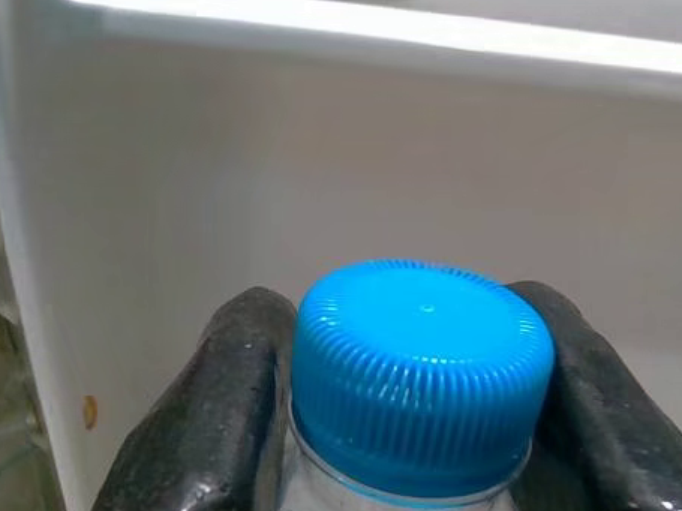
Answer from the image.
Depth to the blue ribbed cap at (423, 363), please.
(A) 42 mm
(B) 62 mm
B
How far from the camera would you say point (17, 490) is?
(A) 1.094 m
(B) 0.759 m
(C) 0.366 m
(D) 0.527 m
D
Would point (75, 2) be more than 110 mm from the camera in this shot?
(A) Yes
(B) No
A
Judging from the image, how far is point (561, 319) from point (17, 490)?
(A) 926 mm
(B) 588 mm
B
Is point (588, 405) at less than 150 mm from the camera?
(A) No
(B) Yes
B
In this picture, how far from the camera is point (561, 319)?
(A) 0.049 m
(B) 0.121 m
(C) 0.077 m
C
